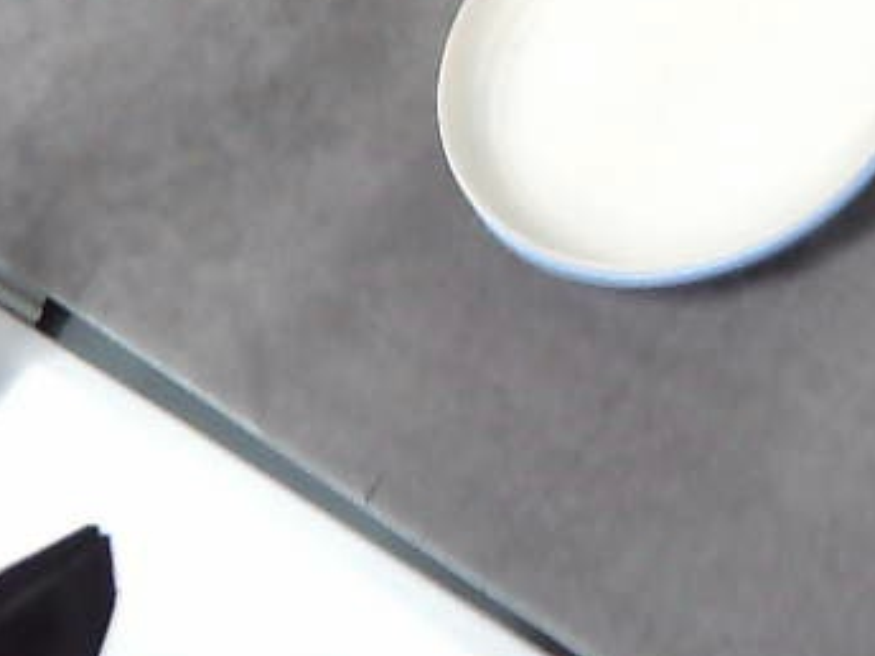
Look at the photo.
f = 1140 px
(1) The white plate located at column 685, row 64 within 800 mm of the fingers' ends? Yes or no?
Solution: Yes
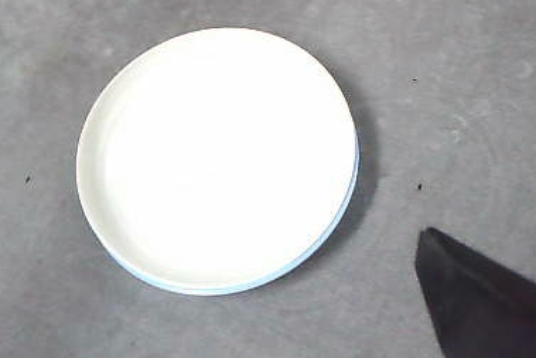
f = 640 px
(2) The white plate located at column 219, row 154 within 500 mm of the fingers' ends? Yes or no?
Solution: Yes
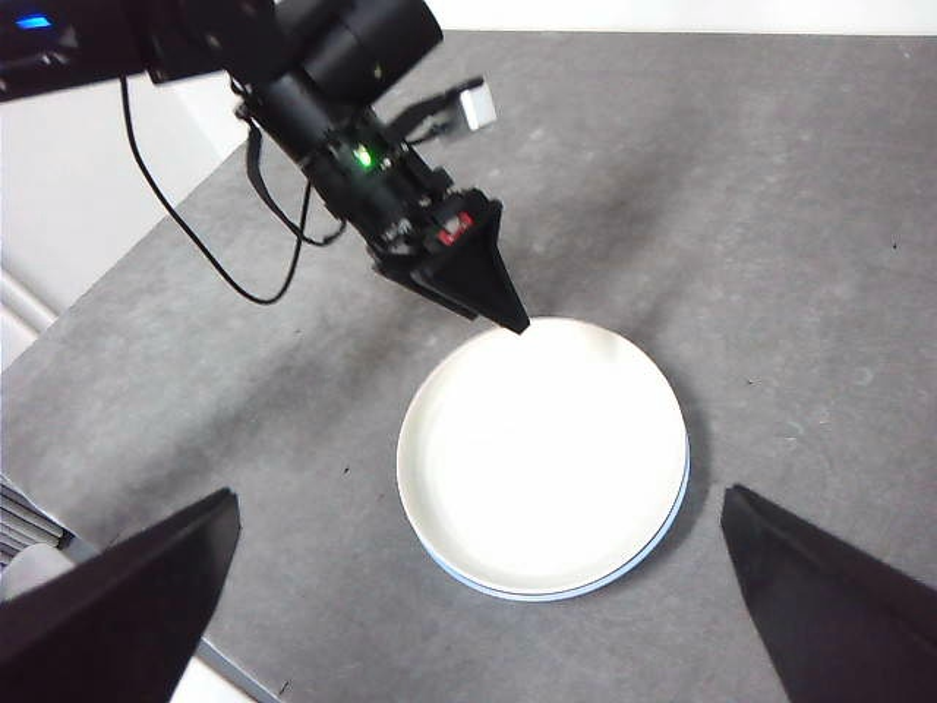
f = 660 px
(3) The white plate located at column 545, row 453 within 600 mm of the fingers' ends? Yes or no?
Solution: Yes
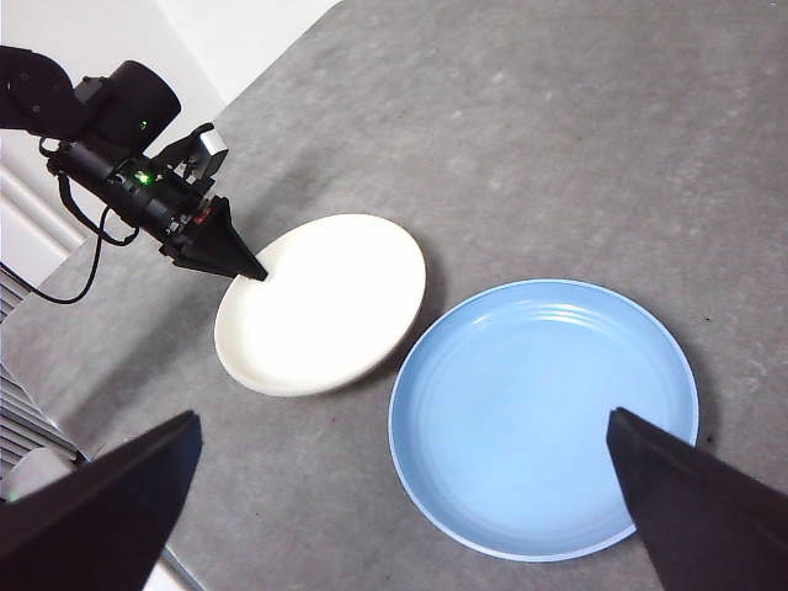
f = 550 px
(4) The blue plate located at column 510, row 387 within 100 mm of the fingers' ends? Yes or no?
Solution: No
